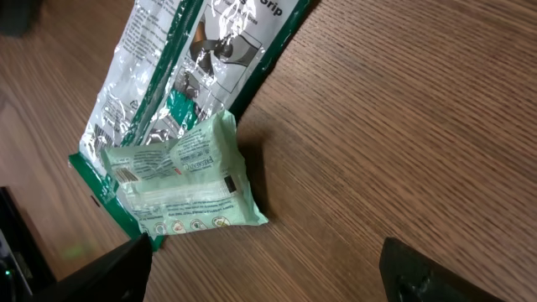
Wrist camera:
Should someone behind the camera, looking the same way, grab the pale green packet located at x=179, y=176 with their left or right hand to avoid reaching across their body? Return JSON.
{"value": "left"}
Would the pale green packet located at x=179, y=176 mostly fit inside a crop of the image's right half? Return JSON.
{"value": "no"}
